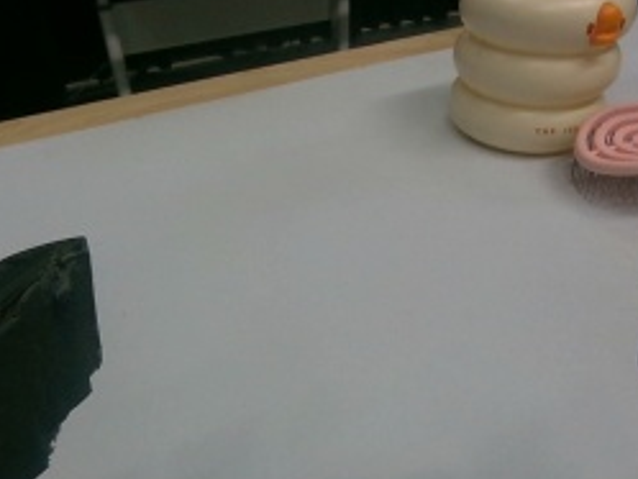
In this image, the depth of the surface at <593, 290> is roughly 25.9 centimeters.
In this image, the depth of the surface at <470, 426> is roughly 20.2 centimeters.
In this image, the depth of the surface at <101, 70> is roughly 170.2 centimeters.
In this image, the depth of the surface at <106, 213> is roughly 31.4 centimeters.
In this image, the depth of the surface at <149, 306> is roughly 25.5 centimeters.
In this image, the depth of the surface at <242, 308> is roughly 25.3 centimeters.
